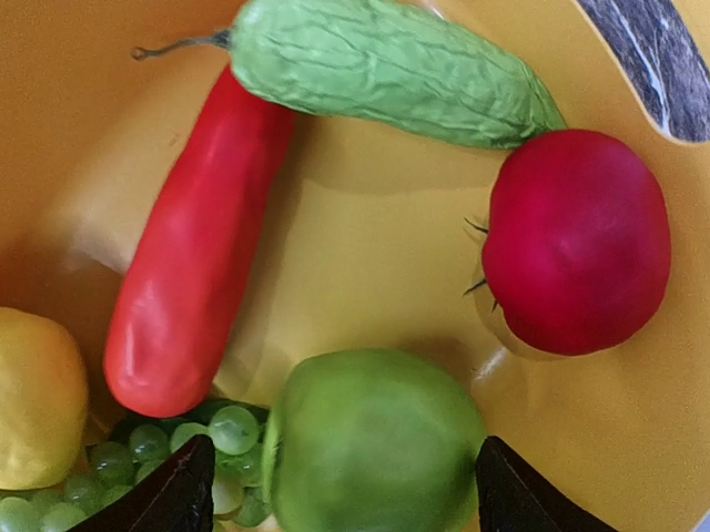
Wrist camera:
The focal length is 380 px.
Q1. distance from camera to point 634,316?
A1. 10.0 centimeters

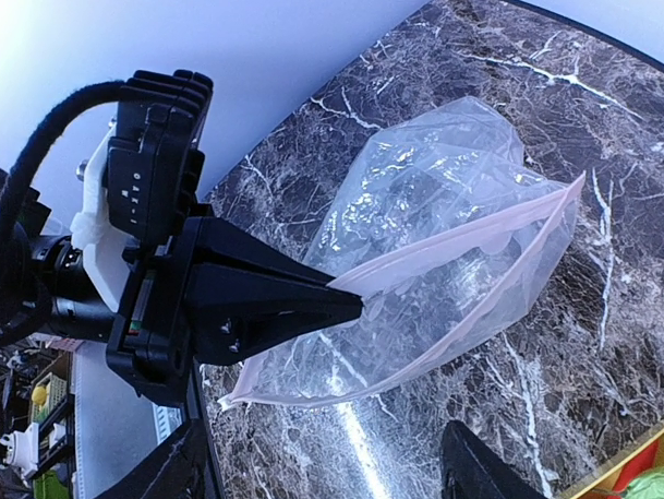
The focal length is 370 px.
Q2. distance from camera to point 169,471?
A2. 6.7 centimeters

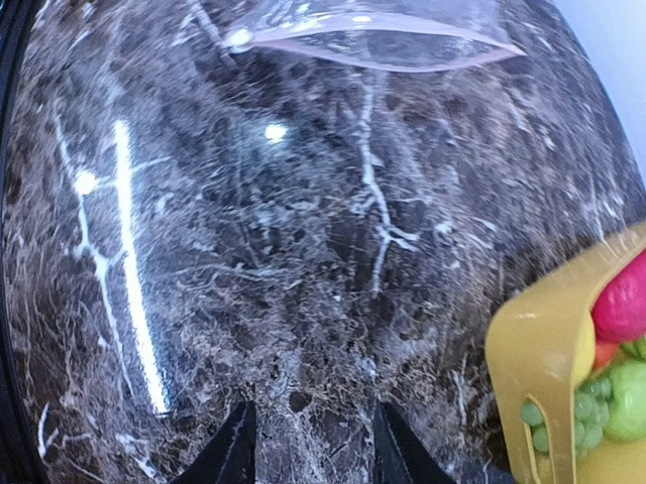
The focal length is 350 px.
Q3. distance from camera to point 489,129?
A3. 27.8 centimeters

